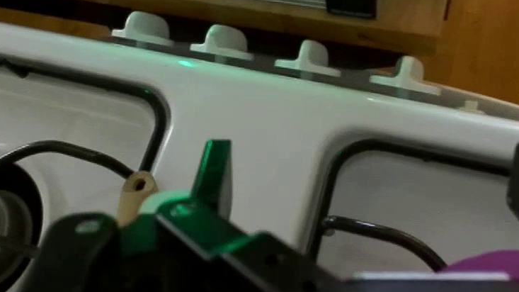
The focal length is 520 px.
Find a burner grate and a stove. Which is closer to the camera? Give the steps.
Burner grate: at (380, 233), depth ~ 25.0 cm
Stove: at (253, 143), depth ~ 31.0 cm
Depths: 25.0 < 31.0
Closer: burner grate
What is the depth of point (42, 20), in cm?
55.8
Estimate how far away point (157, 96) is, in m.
0.338
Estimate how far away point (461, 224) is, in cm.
27.8
